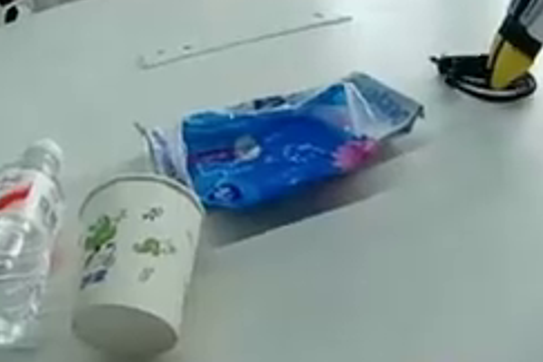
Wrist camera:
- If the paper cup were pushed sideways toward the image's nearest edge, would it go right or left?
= left
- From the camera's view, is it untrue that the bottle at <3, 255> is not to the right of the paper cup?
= no
